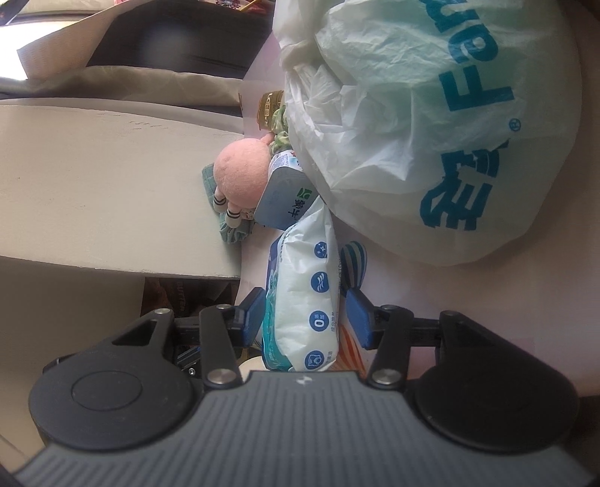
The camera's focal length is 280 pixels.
the pack at (300, 311) depth value: 130 mm.
range delta the surface at (312, 126) minus the surface at (452, 129): 54 mm.
depth at the surface at (72, 208): 349 mm.
distance between the pack at (300, 311) and the surface at (71, 169): 481 mm.
sensor-to-surface at (71, 169) distance: 353 mm.
the surface at (434, 272) observed depth: 139 mm.
true distance the surface at (312, 126) to the surface at (72, 208): 447 mm.
the surface at (176, 299) depth from viewpoint: 748 mm.
